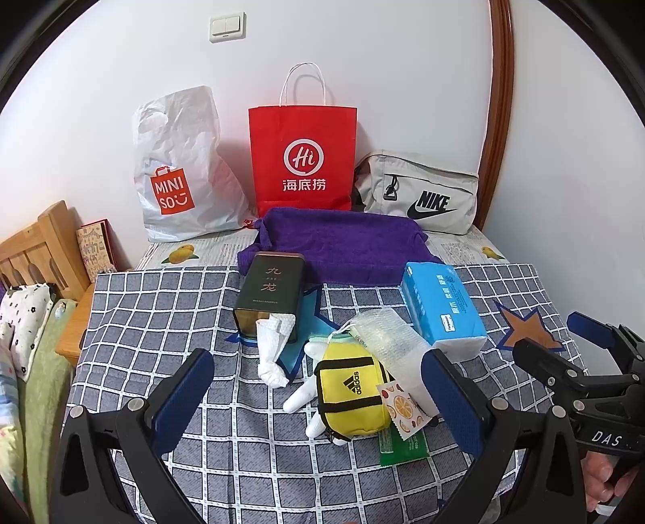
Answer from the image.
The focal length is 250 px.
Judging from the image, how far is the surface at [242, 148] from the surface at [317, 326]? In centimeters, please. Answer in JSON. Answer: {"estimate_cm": 50.2}
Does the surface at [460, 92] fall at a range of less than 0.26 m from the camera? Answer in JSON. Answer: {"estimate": false}
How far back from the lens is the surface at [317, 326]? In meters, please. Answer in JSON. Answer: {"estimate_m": 0.347}
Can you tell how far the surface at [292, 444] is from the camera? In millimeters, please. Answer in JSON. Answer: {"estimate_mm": 220}
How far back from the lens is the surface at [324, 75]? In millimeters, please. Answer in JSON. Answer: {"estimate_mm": 464}
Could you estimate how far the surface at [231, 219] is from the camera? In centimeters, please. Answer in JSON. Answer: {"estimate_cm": 51.7}
